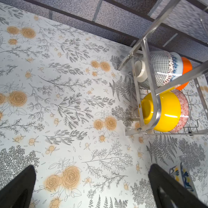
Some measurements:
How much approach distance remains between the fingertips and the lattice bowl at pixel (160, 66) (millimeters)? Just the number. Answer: 264
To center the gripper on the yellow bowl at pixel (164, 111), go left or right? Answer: right
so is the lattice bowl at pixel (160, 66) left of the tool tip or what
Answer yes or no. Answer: no
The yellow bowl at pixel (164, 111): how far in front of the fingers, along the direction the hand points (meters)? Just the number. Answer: 0.181
